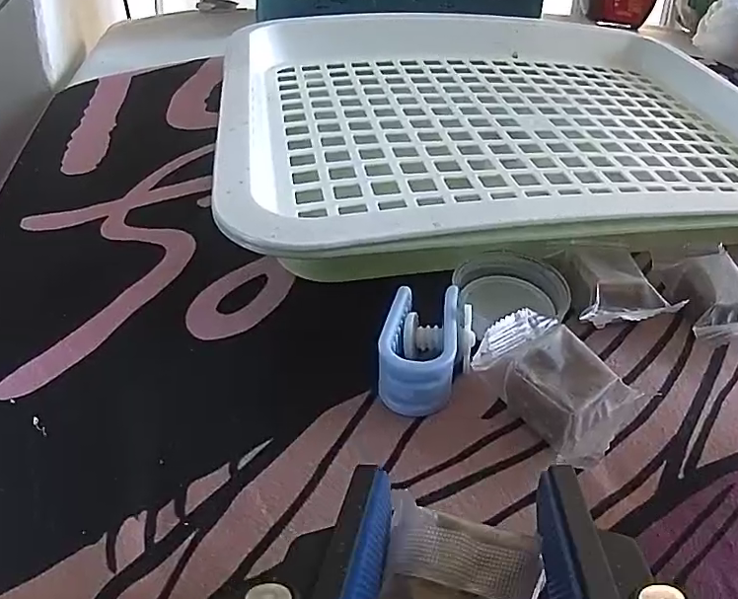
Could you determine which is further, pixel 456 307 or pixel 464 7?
pixel 464 7

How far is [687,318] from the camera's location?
205 millimetres

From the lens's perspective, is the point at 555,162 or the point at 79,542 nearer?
the point at 79,542

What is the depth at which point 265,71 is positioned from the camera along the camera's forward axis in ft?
1.172

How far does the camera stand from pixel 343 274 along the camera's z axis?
0.696 feet

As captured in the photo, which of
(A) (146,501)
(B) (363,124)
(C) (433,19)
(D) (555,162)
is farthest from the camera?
(C) (433,19)

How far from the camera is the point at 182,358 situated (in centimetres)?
19.1

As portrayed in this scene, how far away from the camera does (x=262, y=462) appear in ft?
0.531

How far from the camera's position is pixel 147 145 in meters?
0.304

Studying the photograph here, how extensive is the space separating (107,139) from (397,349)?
23.3 cm

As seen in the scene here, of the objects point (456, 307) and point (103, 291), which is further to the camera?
point (103, 291)

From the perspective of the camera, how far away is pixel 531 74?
1.215 ft

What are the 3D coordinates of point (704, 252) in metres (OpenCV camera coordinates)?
(0.129, -0.020, 0.210)

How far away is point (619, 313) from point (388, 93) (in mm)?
202

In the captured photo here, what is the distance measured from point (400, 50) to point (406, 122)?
107 millimetres

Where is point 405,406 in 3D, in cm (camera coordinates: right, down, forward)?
(1.0, 3.1, 17.2)

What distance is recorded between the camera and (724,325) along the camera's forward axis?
0.192 m

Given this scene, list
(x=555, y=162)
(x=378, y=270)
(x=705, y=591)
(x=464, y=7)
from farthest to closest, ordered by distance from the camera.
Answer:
(x=464, y=7) → (x=555, y=162) → (x=378, y=270) → (x=705, y=591)

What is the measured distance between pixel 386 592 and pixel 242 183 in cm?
14.5

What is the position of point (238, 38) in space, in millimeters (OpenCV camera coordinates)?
(-82, -155, 336)

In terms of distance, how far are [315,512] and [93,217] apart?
0.175 m

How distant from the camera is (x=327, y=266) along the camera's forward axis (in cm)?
20.8

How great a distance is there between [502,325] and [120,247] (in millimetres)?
157
